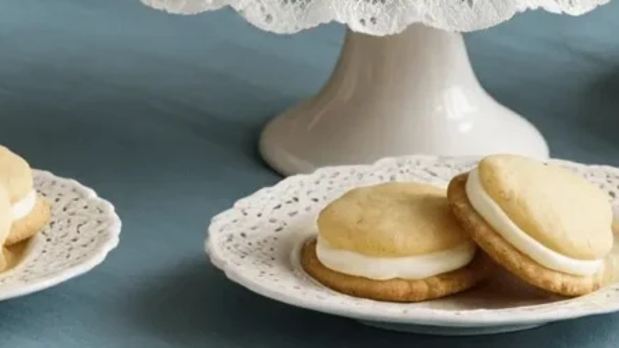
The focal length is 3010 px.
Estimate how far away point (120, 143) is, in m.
1.168
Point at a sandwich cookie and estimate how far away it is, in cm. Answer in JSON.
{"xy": [394, 245], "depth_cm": 98.0}
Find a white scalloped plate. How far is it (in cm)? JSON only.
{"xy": [501, 300], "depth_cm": 99.2}
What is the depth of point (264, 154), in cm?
115.3
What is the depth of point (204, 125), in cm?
118.7
